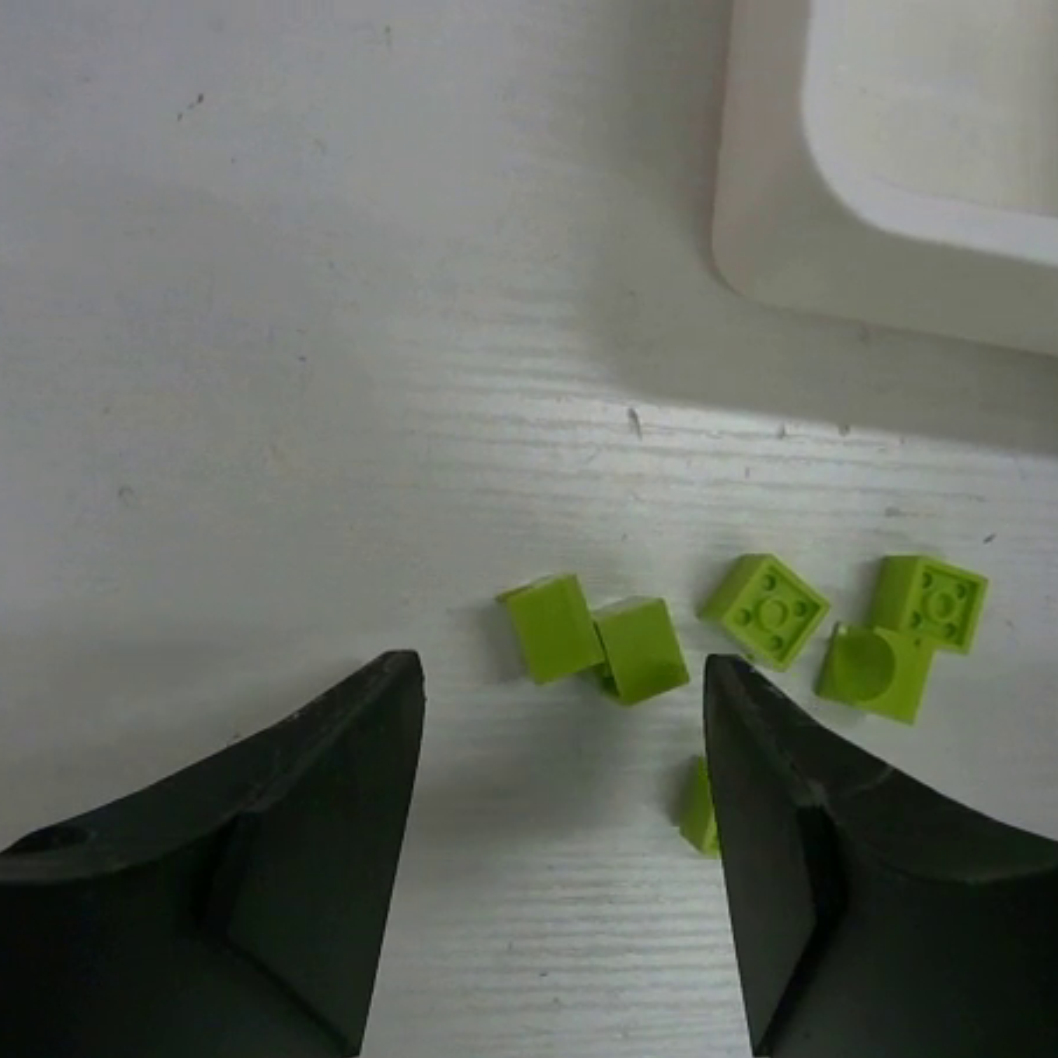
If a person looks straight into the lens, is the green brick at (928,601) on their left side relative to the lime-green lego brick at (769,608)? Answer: yes
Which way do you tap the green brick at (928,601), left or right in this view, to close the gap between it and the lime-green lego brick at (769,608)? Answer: left
